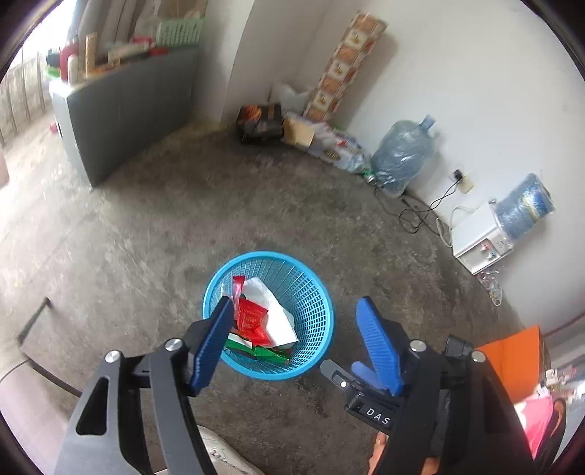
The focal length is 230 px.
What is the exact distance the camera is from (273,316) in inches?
17.67

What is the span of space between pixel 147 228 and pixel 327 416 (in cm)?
76.5

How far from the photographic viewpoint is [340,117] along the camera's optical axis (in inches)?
46.39

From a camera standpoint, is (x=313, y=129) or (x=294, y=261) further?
(x=313, y=129)

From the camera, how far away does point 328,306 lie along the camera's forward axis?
428 mm

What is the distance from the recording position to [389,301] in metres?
0.77

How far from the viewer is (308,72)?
106.0 centimetres

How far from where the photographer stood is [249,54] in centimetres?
69.7

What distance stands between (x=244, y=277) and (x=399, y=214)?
0.91m

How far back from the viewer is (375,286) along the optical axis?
0.78m

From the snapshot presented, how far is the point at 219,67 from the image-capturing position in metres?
0.70

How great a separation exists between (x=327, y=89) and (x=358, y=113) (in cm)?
27.5

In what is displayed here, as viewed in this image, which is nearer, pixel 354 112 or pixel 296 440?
pixel 296 440

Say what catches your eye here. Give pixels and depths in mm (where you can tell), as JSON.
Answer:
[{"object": "white wall", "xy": [475, 91]}, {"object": "sky-blue lattice-walled wastebasket", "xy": [318, 322], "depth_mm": 448}, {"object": "brown-and-cream tiled-pattern board", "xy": [344, 62], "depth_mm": 781}]

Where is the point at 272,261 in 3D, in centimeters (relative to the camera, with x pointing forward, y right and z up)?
(46.6, -4.1, -3.3)

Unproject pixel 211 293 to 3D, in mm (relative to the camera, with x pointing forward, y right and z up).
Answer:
(373, -142, -83)

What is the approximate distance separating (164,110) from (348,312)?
1034 mm

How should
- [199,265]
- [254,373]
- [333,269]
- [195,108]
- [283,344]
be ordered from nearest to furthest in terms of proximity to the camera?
[254,373] < [283,344] < [199,265] < [333,269] < [195,108]
